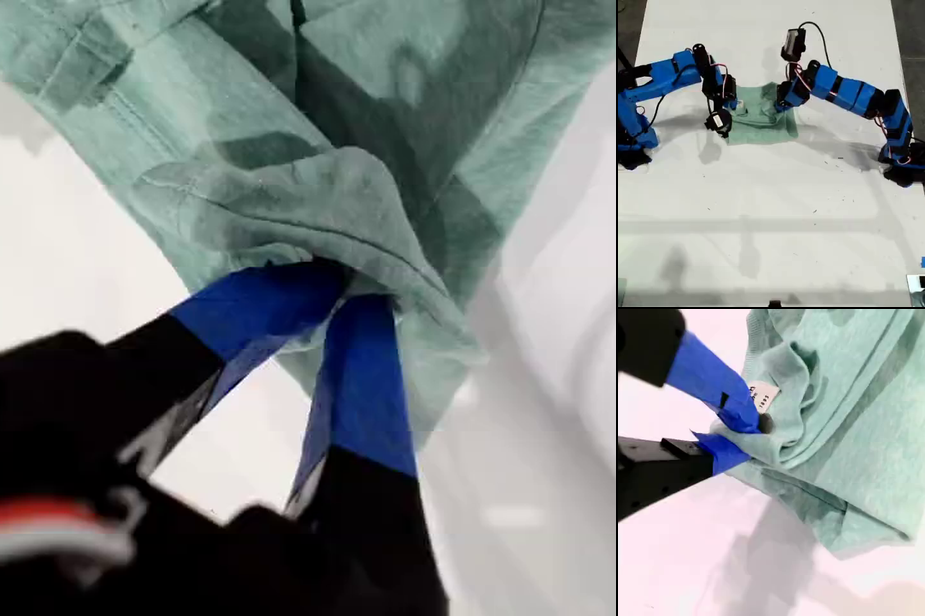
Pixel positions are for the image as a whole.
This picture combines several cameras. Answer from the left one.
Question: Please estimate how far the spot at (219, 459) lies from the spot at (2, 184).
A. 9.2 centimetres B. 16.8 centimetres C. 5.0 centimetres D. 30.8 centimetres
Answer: B

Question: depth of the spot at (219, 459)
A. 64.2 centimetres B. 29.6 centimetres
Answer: B

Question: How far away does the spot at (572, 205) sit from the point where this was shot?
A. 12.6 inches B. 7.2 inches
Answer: B

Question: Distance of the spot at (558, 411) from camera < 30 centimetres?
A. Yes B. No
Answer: A

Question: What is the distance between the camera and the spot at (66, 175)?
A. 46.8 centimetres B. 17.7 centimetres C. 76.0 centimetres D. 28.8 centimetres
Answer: D

